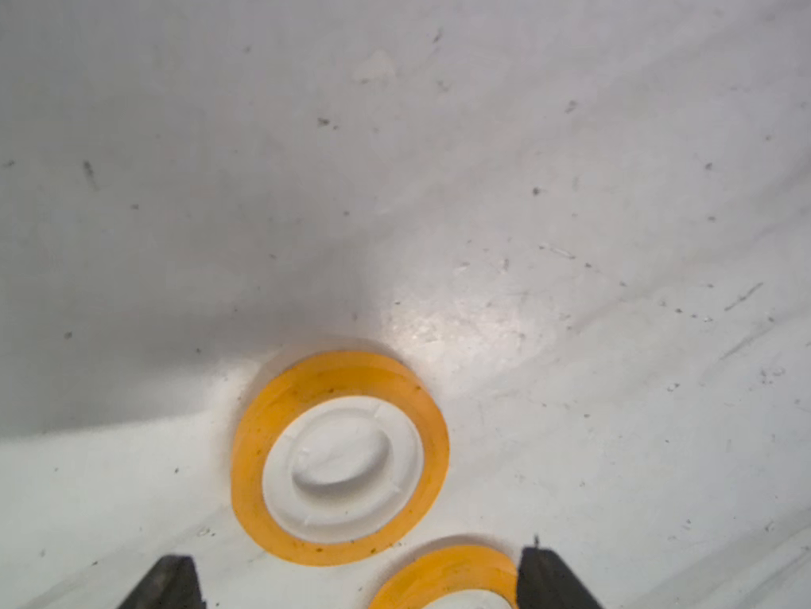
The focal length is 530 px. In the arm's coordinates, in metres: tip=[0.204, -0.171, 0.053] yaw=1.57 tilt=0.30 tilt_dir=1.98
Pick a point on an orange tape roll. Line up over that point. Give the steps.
Orange tape roll: at (341, 448)
Where the gripper would land: (296, 439)
Error right in the image ≈ 0.012 m
Error up in the image ≈ -0.008 m
Image right, in the arm's axes = (cos(yaw), sin(yaw)) = (cos(1.57), sin(1.57)) = (0.001, 1.000)
Image up, in the arm's axes = (-sin(yaw), cos(yaw)) = (-1.000, 0.001)
Move = error right × image right + error up × image up = 0.012 × (0.001, 1.000) + (-0.008) × (-1.000, 0.001) = (0.008, 0.012) m
New position = tip + move = (0.204, -0.171) + (0.008, 0.012) = (0.212, -0.159) m
Distance to move = √(0.008² + 0.012²) = 0.014 m
Already lined up (within 0.02 m)? 0.014 < 0.02, so yes
